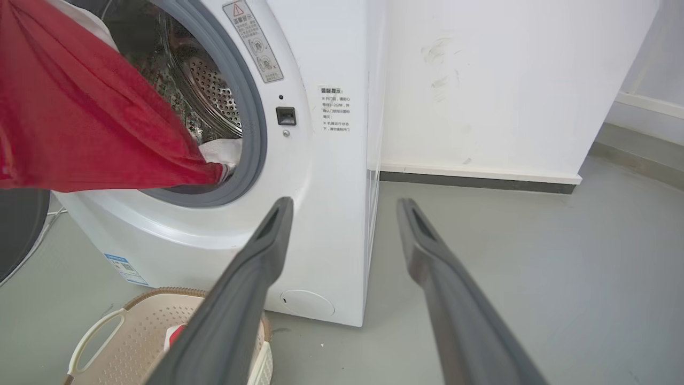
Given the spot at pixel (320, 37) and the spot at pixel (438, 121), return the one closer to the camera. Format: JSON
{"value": "spot at pixel (320, 37)"}

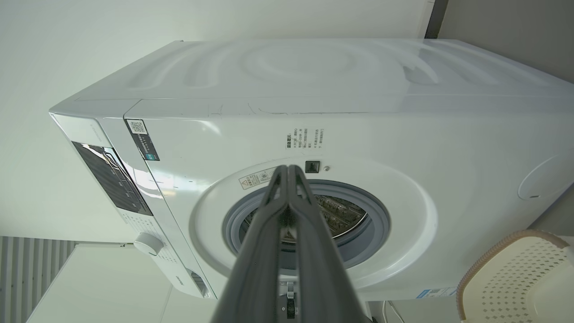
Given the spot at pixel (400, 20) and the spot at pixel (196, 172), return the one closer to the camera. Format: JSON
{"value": "spot at pixel (196, 172)"}

